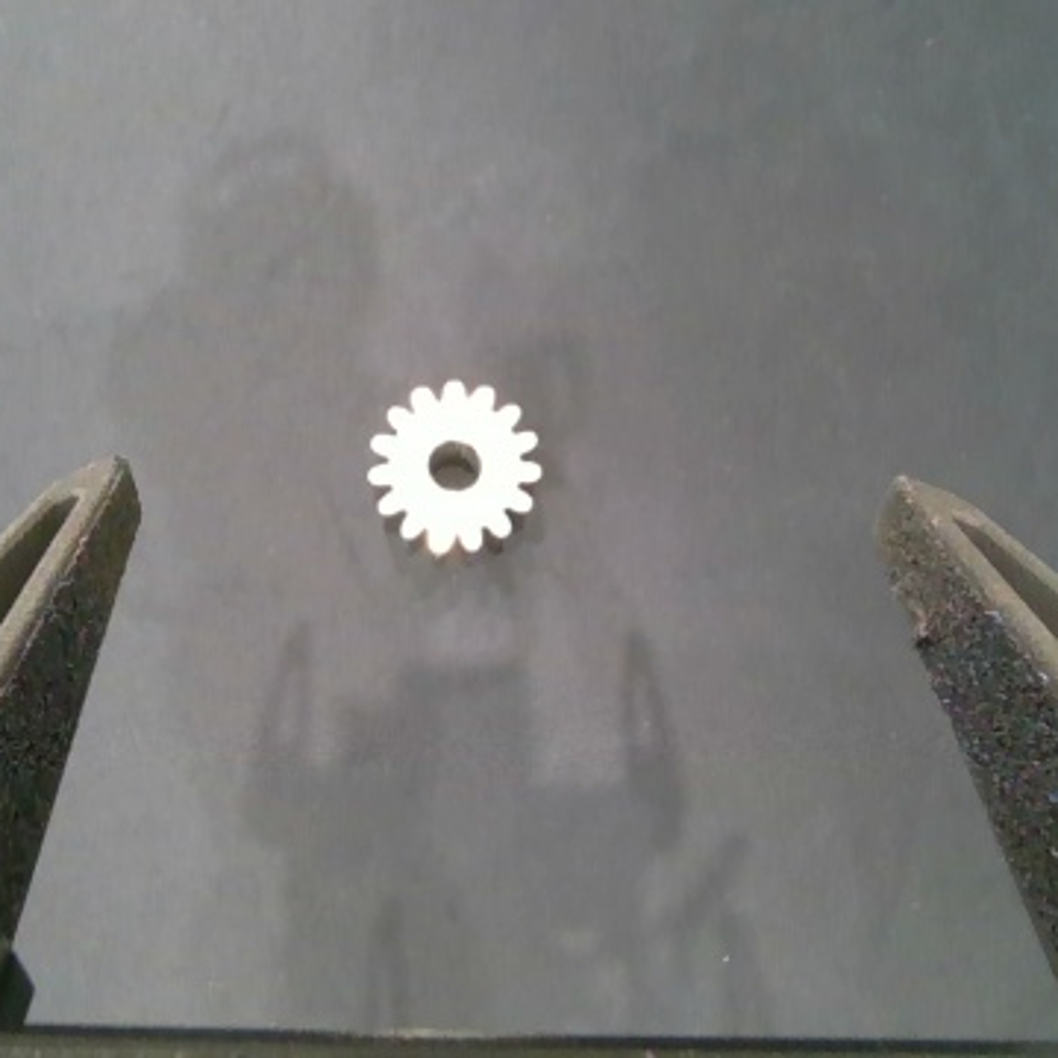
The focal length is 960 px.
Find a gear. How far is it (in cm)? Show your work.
Position in the image: (459, 471)
Opposite edges: (400, 406), (509, 529)
Apparent size = sqrt((509 - 400)^2 + (529 - 406)^2) = 164 px
Physical size: about 4.8 cm
Depth = focal length * physical size / apparent size = 960 * 4.8 / 164 = 28.1 cm
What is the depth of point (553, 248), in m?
0.320
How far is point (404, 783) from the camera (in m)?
0.298
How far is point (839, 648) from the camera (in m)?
0.304
